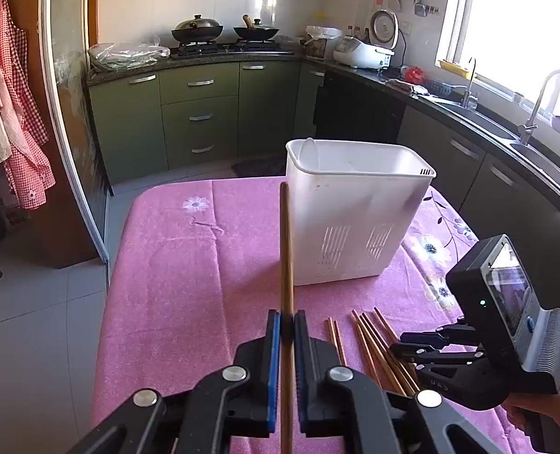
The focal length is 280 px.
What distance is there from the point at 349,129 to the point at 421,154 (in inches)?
17.78

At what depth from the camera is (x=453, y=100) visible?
1139mm

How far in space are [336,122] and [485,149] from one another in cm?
84.2

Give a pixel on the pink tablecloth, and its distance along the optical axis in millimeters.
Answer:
[196,271], 334 millimeters

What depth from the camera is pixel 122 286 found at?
304 millimetres

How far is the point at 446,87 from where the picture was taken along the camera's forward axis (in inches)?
43.19

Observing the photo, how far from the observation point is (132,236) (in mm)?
371

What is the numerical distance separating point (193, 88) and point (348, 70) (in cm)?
85.8

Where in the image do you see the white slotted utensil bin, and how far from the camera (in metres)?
[357, 207], 0.254 metres

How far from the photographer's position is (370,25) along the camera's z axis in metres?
1.371

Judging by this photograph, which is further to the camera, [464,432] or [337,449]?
[337,449]

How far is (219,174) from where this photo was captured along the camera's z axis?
1.848 m

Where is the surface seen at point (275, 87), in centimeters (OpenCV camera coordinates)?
(-2.9, -88.9, 165.3)

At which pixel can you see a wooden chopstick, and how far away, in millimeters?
[285,248], 137 millimeters

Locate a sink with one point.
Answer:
(552,169)

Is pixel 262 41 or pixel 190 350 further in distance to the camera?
pixel 262 41

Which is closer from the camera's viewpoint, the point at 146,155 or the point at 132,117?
the point at 132,117

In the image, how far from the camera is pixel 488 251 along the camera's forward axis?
160mm

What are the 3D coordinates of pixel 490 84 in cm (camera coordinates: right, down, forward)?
(116.8, -84.1, 111.5)

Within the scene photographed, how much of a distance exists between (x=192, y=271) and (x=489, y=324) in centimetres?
31.3

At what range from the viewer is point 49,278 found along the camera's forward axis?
3.558 ft
